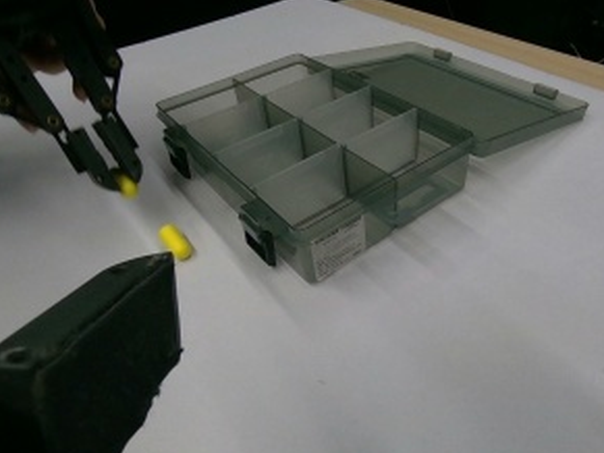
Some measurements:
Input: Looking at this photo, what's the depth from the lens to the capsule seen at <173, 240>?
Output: Roughly 279 mm from the viewpoint.
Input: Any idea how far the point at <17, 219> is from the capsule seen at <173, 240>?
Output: About 138 mm.
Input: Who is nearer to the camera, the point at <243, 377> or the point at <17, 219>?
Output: Going with the point at <243, 377>.
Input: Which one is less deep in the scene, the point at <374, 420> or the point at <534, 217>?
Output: The point at <374, 420>, I think.
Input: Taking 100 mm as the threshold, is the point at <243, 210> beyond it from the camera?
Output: yes
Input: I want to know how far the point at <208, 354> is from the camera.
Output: Its depth is about 227 mm.
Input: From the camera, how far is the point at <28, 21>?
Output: 246 mm.
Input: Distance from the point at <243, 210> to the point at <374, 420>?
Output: I'd say 128 mm.
